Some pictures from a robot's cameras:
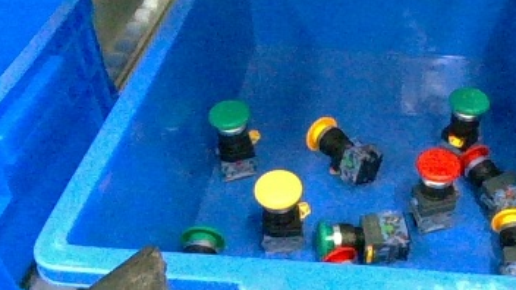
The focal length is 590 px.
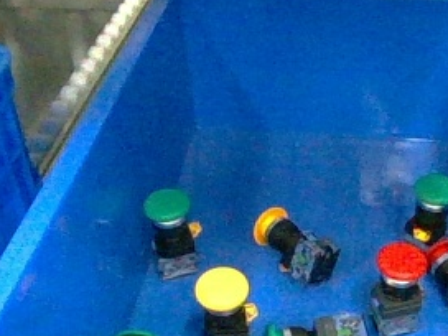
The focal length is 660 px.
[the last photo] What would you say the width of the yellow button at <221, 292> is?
39 mm

